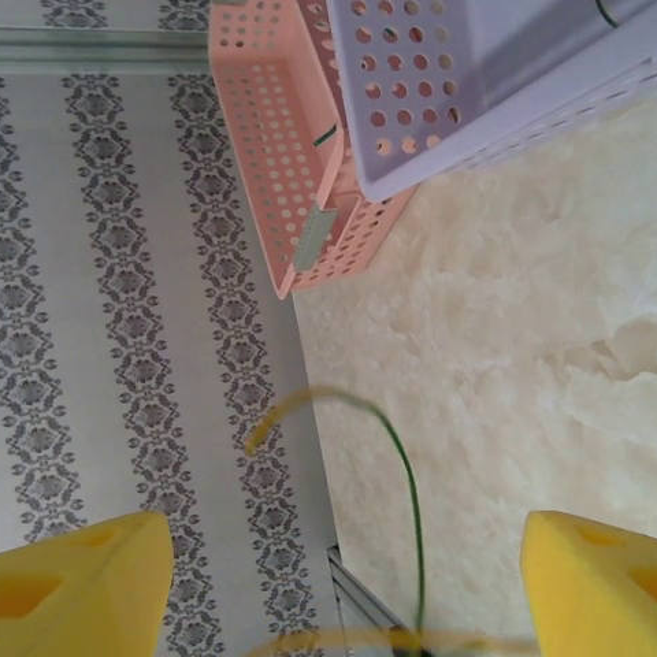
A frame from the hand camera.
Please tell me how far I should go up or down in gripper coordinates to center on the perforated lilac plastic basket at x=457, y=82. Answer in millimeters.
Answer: 69 millimeters up
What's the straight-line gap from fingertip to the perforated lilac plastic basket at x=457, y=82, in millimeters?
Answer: about 274 millimeters
